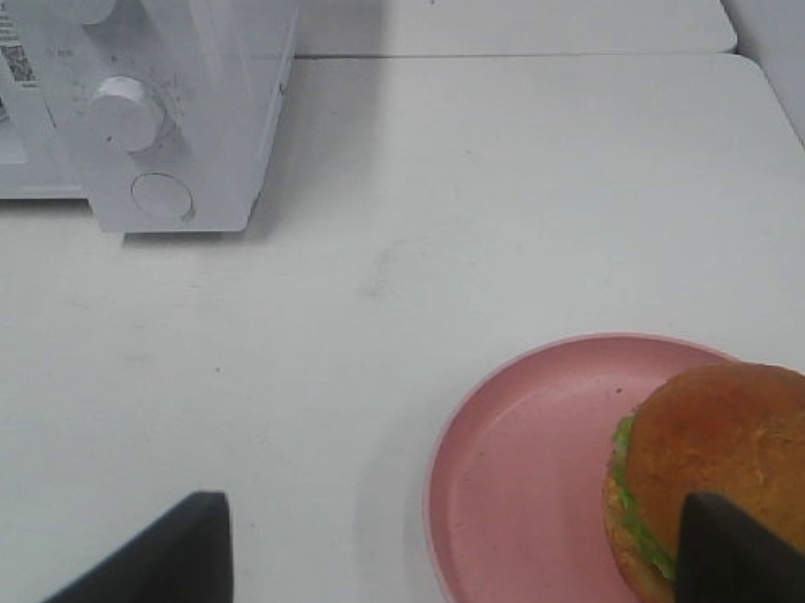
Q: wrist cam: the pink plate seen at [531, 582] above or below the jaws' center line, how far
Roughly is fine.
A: 163 millimeters down.
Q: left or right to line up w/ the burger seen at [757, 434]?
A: I'm going with right.
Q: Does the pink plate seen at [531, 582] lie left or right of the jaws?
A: From what I can see, right.
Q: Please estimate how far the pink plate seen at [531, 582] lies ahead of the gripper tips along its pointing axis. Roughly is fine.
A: Around 201 millimeters forward.
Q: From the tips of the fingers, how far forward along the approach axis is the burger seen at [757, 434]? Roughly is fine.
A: About 166 millimeters along the axis.
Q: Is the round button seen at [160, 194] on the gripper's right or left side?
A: Left, I think.
